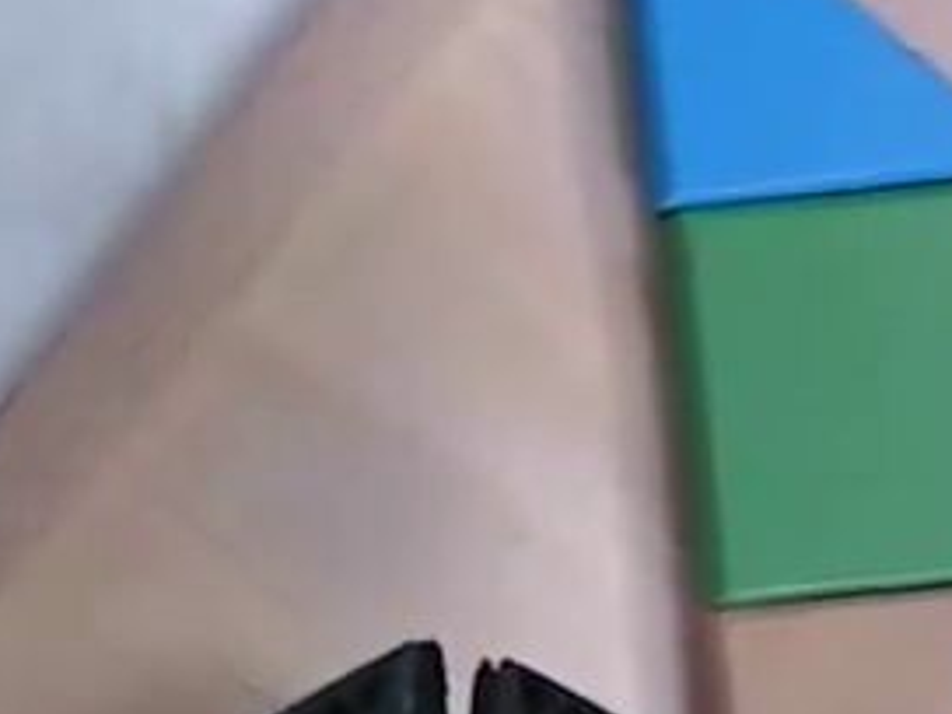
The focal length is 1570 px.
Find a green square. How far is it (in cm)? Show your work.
Pixel: (880, 341)
Opposite edges: (864, 194), (903, 584)
Apparent size = sqrt((903 - 864)**2 + (584 - 194)**2) = 392 px
Real size ~ 3.5 cm
Distance from the camera = focal length * real size / apparent size = 1570 * 3.5 / 392 = 14.0 cm
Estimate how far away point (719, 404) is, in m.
0.139
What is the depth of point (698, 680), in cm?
14.6
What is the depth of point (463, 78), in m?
0.144
